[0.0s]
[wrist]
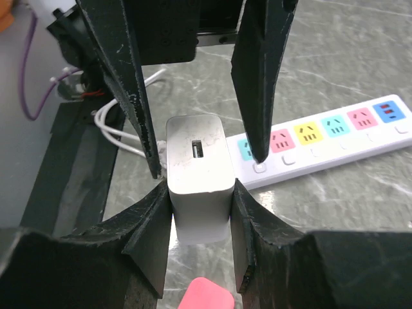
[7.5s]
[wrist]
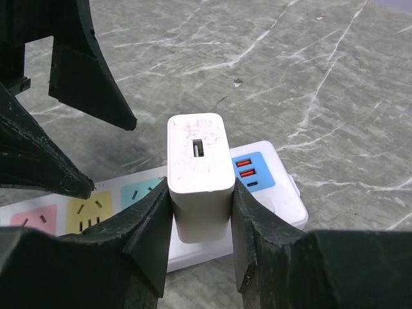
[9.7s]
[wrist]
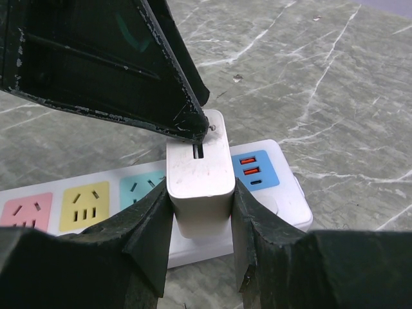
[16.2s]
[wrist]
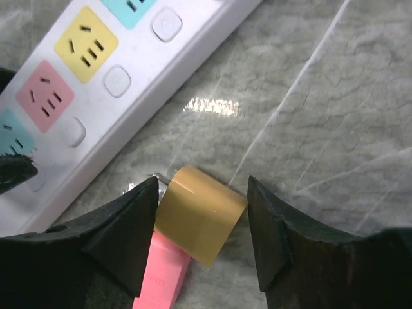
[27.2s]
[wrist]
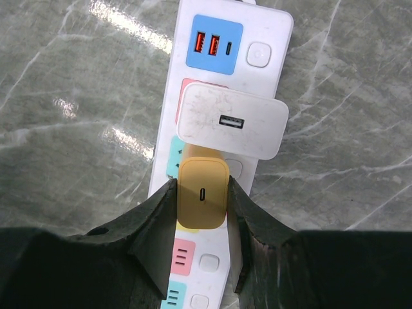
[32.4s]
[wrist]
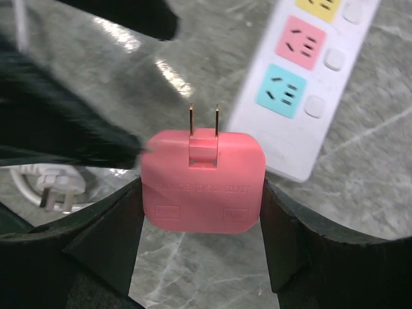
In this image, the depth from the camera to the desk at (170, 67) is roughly 22.0cm.
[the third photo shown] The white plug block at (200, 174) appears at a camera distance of 11.9cm.
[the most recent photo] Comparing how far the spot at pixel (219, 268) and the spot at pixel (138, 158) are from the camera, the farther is the spot at pixel (219, 268).
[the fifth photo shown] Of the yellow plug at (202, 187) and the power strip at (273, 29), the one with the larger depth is the power strip.
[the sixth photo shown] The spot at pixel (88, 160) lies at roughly 7.7cm from the camera.
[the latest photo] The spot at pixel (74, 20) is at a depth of 21.0cm.
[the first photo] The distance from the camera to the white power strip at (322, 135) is 35.9cm.
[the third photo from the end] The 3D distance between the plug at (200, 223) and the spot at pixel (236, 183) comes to 3.6cm.
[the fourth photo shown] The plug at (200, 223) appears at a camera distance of 13.6cm.
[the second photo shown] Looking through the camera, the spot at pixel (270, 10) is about 40.5cm away.
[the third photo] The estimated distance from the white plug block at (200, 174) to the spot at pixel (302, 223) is 9.6cm.
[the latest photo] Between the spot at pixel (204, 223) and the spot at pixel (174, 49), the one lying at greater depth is the spot at pixel (174, 49).
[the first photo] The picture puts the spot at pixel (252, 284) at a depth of 6.1cm.
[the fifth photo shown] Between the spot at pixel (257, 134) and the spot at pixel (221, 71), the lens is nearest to the spot at pixel (257, 134).
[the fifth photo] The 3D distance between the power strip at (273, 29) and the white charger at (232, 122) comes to 8.4cm.
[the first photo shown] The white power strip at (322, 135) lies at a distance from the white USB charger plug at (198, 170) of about 29.1cm.
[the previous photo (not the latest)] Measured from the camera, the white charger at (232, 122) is 12.9cm away.
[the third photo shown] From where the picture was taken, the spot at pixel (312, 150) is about 24.4cm away.
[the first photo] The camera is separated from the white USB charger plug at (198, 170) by 12.0cm.
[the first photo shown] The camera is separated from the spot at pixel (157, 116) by 43.7cm.
